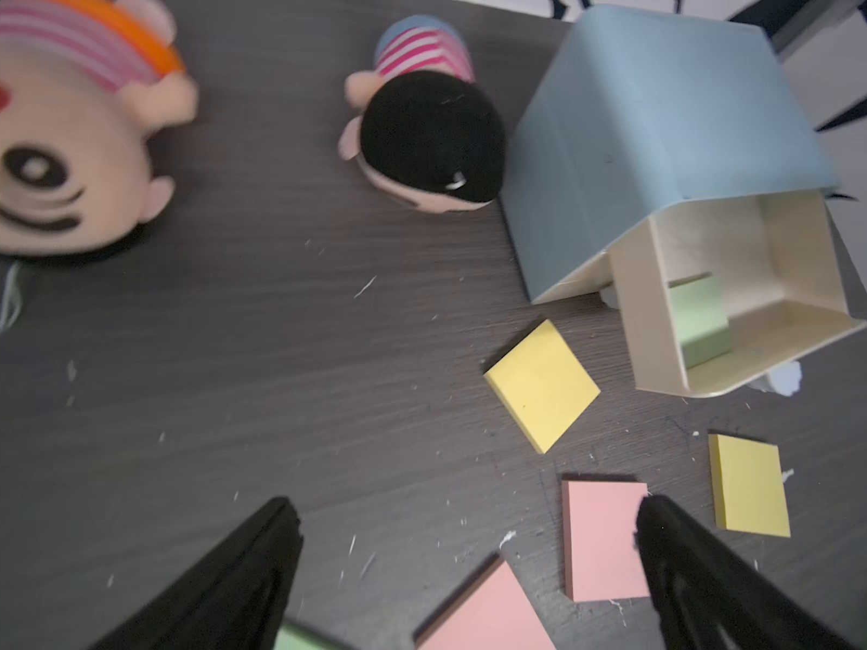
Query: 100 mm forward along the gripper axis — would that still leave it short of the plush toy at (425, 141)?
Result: Yes
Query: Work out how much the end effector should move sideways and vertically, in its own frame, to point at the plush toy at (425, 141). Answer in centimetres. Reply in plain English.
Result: To line the gripper up with the plush toy at (425, 141) in its own frame, it should move 2.3 cm left and 7.4 cm up.
